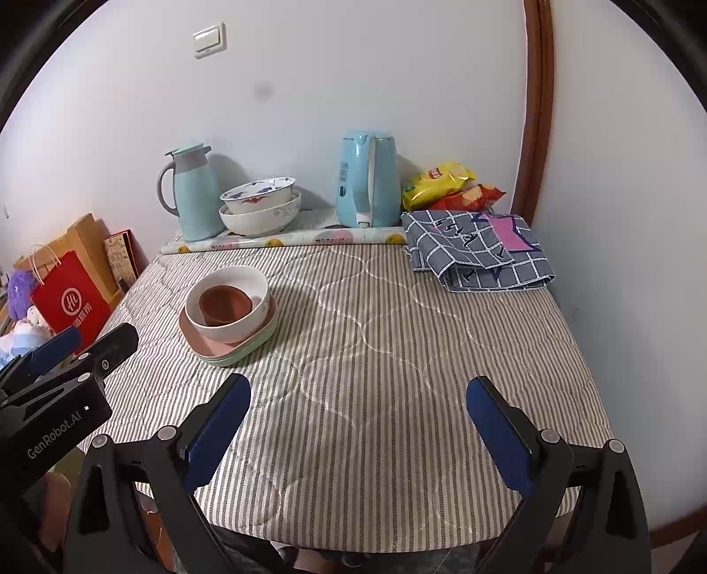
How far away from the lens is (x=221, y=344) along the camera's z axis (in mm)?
327

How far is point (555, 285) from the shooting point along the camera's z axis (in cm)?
54.9

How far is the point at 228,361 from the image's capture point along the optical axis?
0.317 meters

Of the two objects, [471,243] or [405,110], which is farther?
[405,110]

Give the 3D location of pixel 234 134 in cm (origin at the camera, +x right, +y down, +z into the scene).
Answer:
(-31.4, -42.3, 54.1)

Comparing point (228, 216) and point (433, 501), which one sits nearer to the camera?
point (433, 501)

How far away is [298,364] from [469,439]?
0.749 feet

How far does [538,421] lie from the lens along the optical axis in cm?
25.6

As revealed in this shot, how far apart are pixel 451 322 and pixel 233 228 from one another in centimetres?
47.1

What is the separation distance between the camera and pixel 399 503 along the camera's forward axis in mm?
211

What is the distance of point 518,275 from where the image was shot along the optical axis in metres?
0.426

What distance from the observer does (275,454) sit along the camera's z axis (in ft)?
0.820

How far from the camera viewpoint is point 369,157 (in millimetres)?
430

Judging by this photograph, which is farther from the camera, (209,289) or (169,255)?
(169,255)

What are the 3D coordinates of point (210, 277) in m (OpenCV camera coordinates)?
(-0.219, -0.035, 0.360)

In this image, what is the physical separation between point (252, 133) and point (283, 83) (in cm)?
14.9

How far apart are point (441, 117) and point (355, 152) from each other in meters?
0.287
